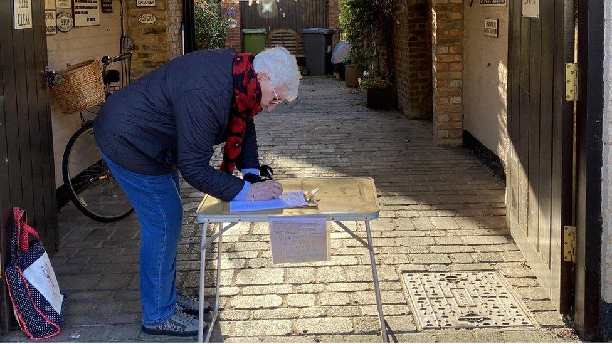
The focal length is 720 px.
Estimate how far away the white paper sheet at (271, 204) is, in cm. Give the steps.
Opposite edges: (229, 206), (305, 198)
Physical size ≈ 35.0 cm
Size in pixels = √((305 - 229)² + (206 - 198)²) = 76 px
Distance from the camera = focal length · physical size / size in pixels = 720 · 35.0 / 76 = 331.6 cm
